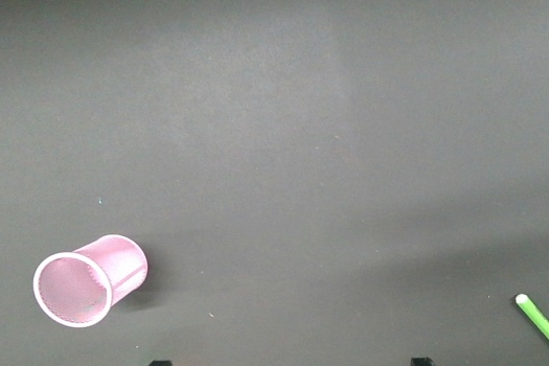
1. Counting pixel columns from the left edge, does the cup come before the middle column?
yes
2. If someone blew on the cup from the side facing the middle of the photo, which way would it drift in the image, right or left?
left
